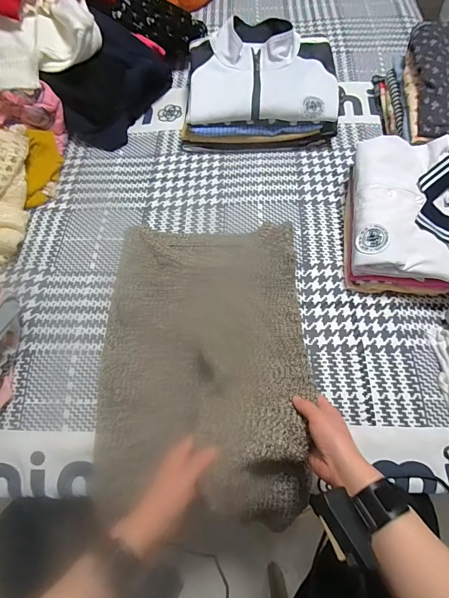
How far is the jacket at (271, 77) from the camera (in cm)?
69.5
